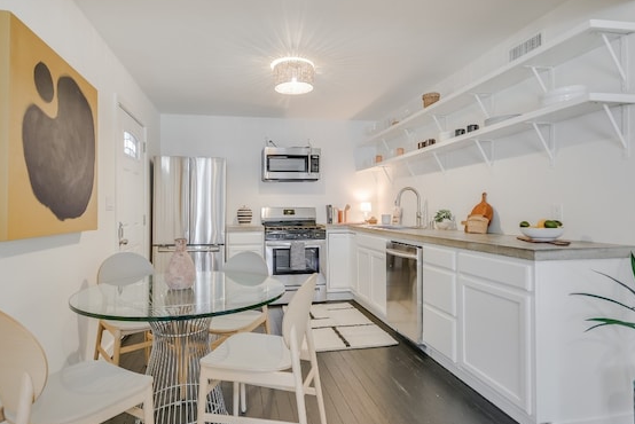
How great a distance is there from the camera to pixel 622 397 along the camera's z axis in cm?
190

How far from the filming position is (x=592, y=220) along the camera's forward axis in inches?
84.8

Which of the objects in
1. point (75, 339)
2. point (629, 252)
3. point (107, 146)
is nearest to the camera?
point (629, 252)

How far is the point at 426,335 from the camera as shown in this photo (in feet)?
9.31

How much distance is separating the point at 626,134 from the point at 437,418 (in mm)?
1811

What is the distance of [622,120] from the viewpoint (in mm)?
1968

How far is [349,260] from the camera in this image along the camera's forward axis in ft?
15.6

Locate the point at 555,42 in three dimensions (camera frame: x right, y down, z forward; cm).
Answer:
(129, -92, 203)

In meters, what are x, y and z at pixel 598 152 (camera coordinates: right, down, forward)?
(1.58, -0.33, 2.10)

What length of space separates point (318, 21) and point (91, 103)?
1.57 meters

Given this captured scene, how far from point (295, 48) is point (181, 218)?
243cm

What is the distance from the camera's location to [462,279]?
2.39m

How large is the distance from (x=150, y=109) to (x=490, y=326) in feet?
13.7

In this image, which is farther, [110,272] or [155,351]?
[110,272]

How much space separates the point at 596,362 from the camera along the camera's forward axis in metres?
1.88

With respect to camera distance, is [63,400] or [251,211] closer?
[63,400]

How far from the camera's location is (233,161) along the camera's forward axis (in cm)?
524

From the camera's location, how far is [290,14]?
2.47 meters

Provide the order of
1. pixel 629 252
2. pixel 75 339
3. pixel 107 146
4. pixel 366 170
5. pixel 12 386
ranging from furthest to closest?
pixel 366 170 > pixel 107 146 > pixel 75 339 > pixel 629 252 > pixel 12 386

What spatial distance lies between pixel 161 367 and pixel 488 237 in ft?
7.19

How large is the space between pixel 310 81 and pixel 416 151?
1.25m

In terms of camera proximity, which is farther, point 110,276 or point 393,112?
point 393,112

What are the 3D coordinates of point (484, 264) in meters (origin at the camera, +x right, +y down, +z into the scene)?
(0.96, 0.30, 2.18)
